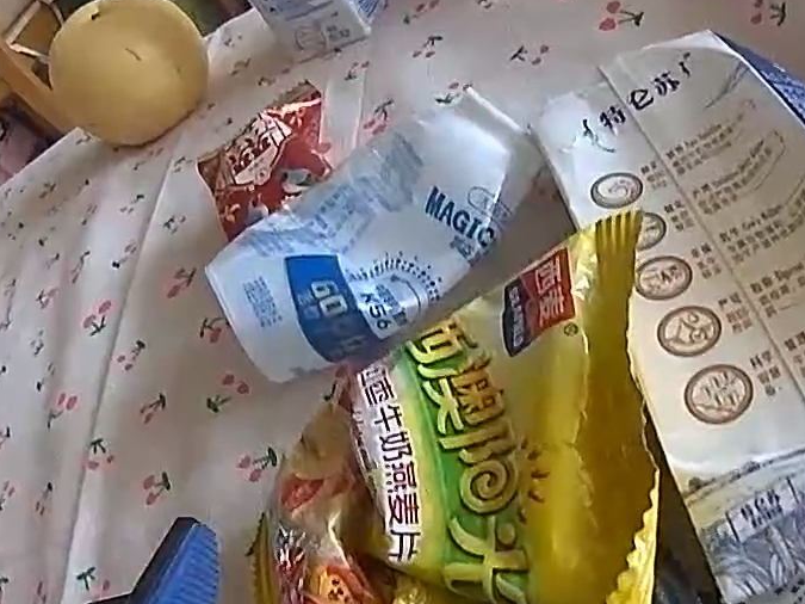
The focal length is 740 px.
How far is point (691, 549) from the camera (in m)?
0.09
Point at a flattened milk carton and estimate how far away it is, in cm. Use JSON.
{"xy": [787, 319], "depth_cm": 10.4}
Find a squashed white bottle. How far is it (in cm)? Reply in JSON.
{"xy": [382, 259], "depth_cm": 18.4}
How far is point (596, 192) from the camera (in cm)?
14.9
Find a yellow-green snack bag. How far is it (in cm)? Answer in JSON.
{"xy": [501, 438], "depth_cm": 11.8}
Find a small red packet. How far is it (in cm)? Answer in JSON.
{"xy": [262, 152], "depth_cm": 23.0}
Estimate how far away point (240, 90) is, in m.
0.34
